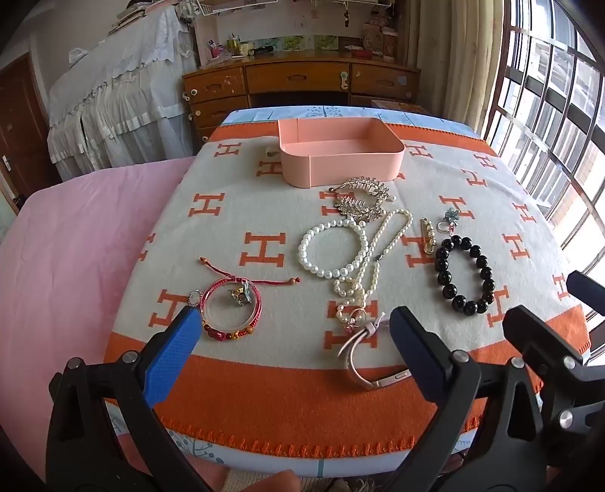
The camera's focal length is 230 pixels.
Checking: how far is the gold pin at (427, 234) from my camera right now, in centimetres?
23.6cm
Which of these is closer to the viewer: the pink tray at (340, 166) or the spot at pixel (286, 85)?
the pink tray at (340, 166)
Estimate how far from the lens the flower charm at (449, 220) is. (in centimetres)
24.4cm
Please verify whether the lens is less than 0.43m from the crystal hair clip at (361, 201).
yes
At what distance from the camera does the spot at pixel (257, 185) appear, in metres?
0.306m
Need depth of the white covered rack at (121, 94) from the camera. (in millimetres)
837mm
